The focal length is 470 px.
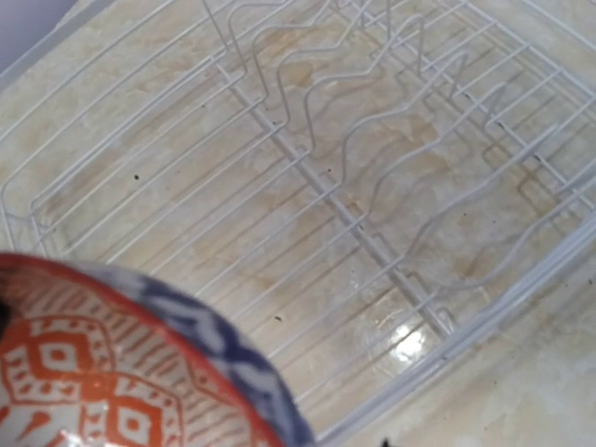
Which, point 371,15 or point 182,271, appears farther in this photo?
point 371,15

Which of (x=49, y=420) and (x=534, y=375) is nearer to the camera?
(x=49, y=420)

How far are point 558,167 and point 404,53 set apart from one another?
0.141 metres

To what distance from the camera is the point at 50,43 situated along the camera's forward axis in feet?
0.948

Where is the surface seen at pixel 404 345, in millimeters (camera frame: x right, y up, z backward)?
(63, -69, -262)

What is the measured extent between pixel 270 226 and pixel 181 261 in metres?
0.068

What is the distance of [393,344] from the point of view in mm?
264

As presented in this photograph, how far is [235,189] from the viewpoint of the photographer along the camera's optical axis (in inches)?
13.20

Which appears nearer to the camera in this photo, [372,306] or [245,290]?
[372,306]

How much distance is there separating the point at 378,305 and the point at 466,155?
0.374 ft

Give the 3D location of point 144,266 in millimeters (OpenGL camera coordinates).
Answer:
(-107, -31, -332)

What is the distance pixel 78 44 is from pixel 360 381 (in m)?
0.443

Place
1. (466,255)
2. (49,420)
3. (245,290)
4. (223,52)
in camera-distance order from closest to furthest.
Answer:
(49,420)
(466,255)
(245,290)
(223,52)

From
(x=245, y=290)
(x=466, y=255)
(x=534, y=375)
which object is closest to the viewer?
(x=534, y=375)

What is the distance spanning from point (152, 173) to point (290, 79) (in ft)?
0.428

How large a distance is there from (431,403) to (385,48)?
253 millimetres

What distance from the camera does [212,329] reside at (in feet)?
0.281

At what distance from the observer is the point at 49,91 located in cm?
45.0

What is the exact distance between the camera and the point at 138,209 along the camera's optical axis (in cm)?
35.3

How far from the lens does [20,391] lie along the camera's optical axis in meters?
0.128

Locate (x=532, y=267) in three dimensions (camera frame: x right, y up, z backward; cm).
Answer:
(13.9, -2.6, -25.9)

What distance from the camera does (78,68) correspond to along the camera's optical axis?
1.462 feet

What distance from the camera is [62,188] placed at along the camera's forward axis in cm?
38.7
